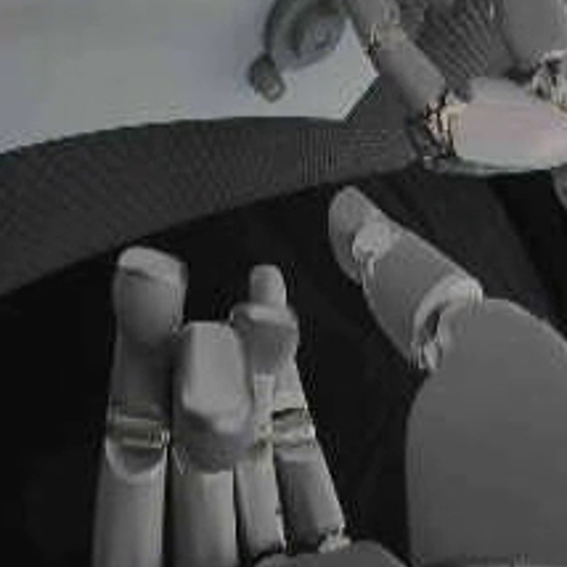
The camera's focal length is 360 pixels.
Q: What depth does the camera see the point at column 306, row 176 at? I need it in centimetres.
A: about 46.7 centimetres
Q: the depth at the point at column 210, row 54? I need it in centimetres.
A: about 19.4 centimetres
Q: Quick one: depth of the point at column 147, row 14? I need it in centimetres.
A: about 14.7 centimetres
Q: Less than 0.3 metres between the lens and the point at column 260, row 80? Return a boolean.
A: true
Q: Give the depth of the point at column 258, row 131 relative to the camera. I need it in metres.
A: about 0.303 metres
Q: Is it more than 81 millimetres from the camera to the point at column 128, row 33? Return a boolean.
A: true
